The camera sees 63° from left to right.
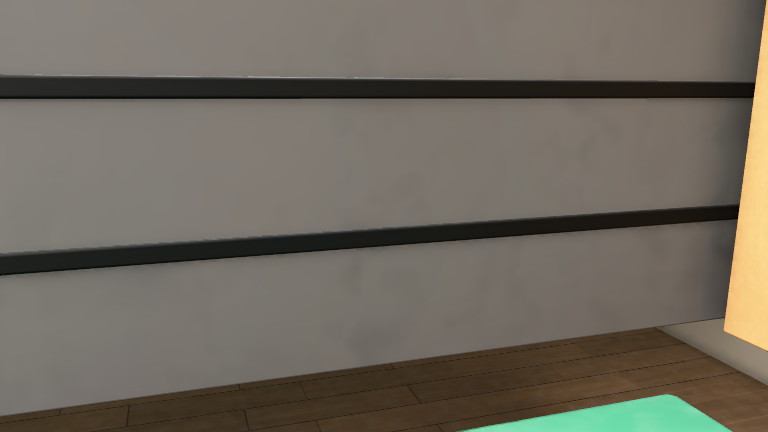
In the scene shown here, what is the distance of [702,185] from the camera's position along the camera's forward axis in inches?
18.13

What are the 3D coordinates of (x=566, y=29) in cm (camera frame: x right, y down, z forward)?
(11.6, -11.8, 40.0)

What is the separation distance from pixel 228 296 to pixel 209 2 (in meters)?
0.163

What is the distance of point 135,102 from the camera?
33.1 centimetres

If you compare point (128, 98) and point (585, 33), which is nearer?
point (128, 98)

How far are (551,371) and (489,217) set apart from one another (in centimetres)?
180.1

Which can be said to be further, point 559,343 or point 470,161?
point 559,343

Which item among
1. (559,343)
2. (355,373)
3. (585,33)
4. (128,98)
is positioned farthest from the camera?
(559,343)

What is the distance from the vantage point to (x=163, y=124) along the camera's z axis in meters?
0.337

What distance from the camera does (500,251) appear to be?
41.8 cm

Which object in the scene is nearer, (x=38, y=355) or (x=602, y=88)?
(x=38, y=355)

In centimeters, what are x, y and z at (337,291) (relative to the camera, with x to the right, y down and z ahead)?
(-2.9, 4.6, 38.8)

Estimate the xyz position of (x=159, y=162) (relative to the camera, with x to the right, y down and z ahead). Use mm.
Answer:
(-121, -29, 340)

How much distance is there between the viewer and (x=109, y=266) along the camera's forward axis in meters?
0.342

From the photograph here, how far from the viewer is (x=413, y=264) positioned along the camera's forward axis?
1.313ft

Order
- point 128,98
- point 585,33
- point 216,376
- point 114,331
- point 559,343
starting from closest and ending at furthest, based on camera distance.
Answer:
point 128,98, point 114,331, point 216,376, point 585,33, point 559,343

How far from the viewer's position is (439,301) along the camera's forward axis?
0.412m

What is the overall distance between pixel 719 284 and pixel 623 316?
0.290 ft

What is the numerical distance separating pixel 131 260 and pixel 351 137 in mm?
140

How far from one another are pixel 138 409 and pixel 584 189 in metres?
1.716

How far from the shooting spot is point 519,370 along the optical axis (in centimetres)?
207.6

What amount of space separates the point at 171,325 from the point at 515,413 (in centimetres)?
161.1

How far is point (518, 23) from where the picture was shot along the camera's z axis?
0.389 meters
